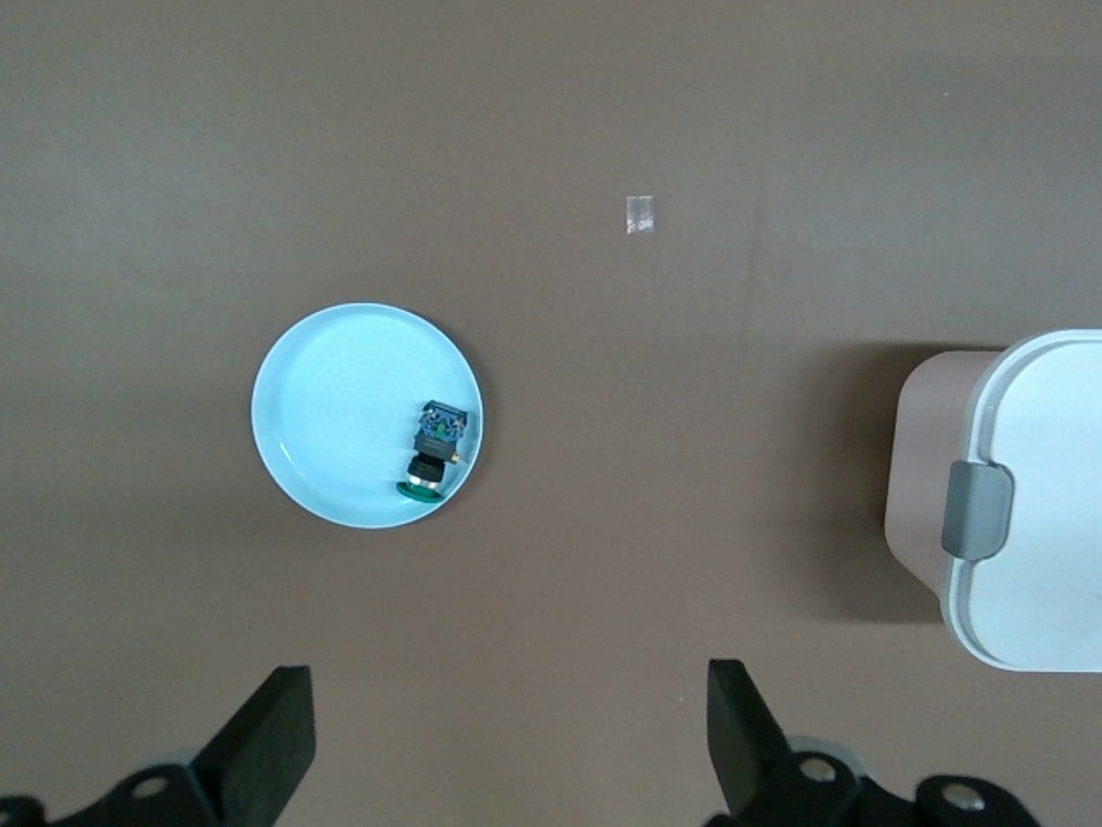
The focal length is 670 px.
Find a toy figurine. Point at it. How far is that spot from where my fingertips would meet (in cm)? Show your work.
Where the fingertips would meet: at (514, 673), depth ≈ 16.4 cm
Toy figurine: at (441, 422), depth ≈ 53.2 cm
Ahead = object depth - fingertip depth = 53.2 - 16.4 = 36.8 cm
Right of the fingertips ≈ -8.1 cm
Down from the fingertips ≈ -6.1 cm
Total distance = √(ahead² + right² + down²) = √(36.8² + (-8.1)² + (-6.1)²) = 38.2 cm
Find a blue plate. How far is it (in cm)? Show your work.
Position in the image: (346, 379)
Opposite edges: (286, 333), (448, 495)
Apparent size = √((448 - 286)² + (495 - 333)²) = 229 px
Physical size ≈ 18.3 cm
Distance from the camera = focal length · physical size / apparent size = 670 · 18.3 / 229 = 53.5 cm
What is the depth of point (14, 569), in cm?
56.4
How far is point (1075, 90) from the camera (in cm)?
53.6
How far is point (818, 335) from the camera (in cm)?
56.1
